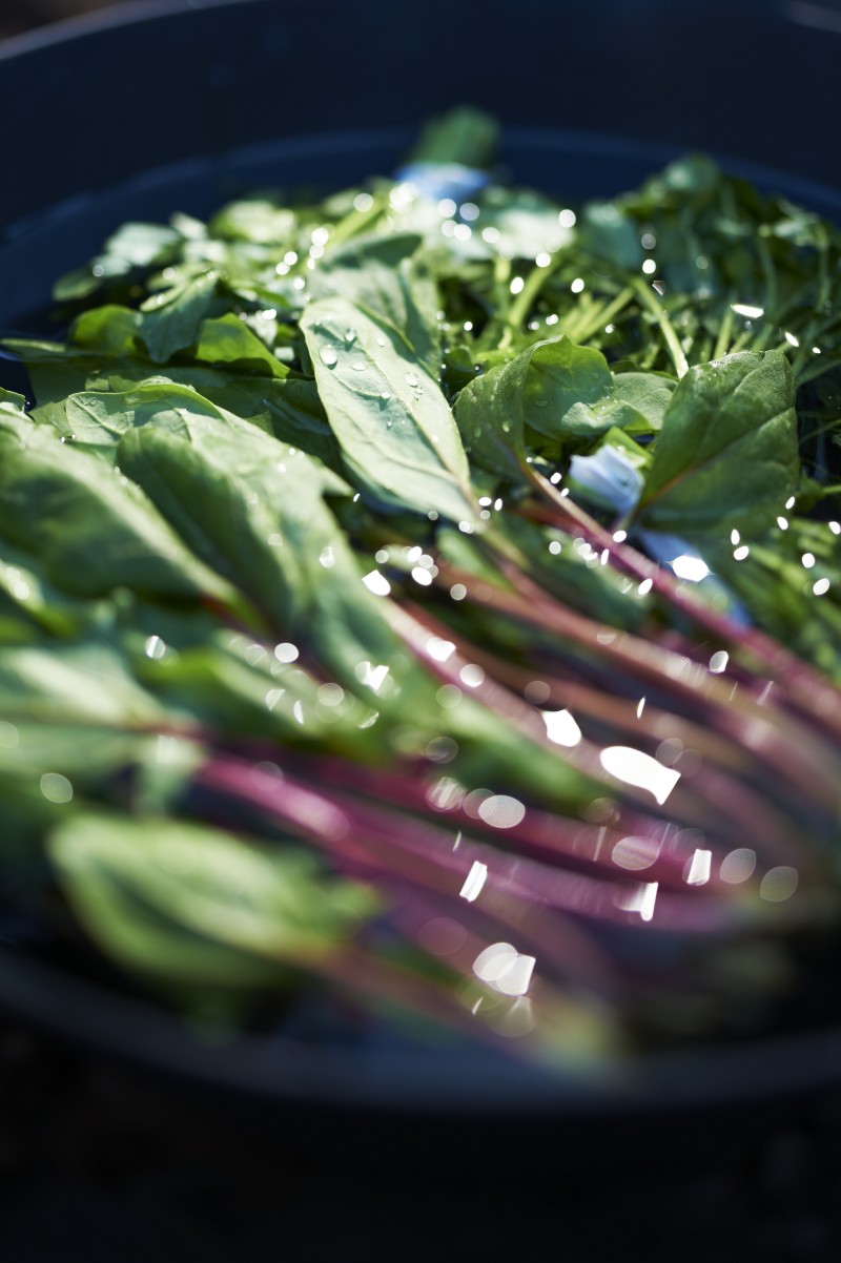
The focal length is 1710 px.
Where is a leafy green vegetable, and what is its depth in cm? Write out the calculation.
Location: (725, 448)
Edges: (683, 532), (773, 351)
Apparent size = sqrt((773 - 683)^2 + (532 - 351)^2) = 202 px
Real size ≈ 6.5 cm
Distance = focal length * real size / apparent size = 1710 * 6.5 / 202 = 55.0 cm
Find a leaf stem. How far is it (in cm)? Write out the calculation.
Location: (663, 326)
Edges: (638, 280), (685, 373)
Apparent size = sqrt((685 - 638)^2 + (373 - 280)^2) = 104 px
Real size ≈ 3.9 cm
Distance = focal length * real size / apparent size = 1710 * 3.9 / 104 = 64.1 cm
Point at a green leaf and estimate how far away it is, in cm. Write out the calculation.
Location: (201, 901)
Edges: (52, 861), (352, 931)
Apparent size = sqrt((352 - 52)^2 + (931 - 861)^2) = 308 px
Real size ≈ 7.8 cm
Distance = focal length * real size / apparent size = 1710 * 7.8 / 308 = 43.3 cm
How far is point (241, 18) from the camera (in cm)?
74.8
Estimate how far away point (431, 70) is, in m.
0.80
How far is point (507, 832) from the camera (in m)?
0.48
